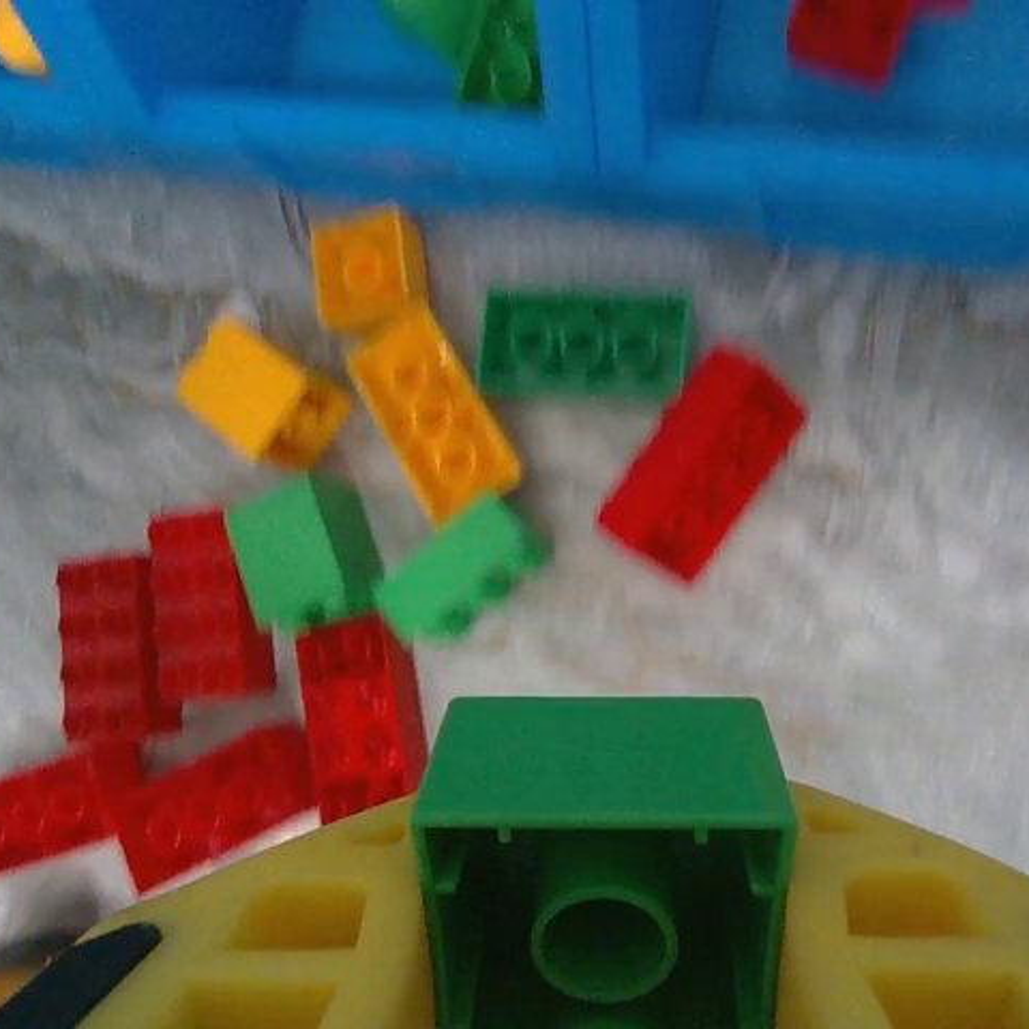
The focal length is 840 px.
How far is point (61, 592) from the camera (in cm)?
28.7
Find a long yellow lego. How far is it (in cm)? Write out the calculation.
Pixel: (449, 440)
Opposite edges: (382, 333), (479, 495)
Apparent size = sqrt((479 - 382)^2 + (495 - 333)^2) = 189 px
Actual size: about 6.1 cm
Distance from the camera = focal length * actual size / apparent size = 840 * 6.1 / 189 = 27.1 cm
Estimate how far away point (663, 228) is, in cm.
27.1
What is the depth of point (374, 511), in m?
0.285
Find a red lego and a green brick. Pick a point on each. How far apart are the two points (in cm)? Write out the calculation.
Red lego: pixel (721, 440), depth: about 23.4 cm
Green brick: pixel (305, 552), depth: about 25.4 cm
Difference in the image plane: about 12.7 cm
Depth difference = 25.4 - 23.4 = 2.0 cm
Distance = sqrt(difference in the image plane^2 + depth difference^2) = sqrt(12.7^2 + 2.0^2) = 12.9 cm
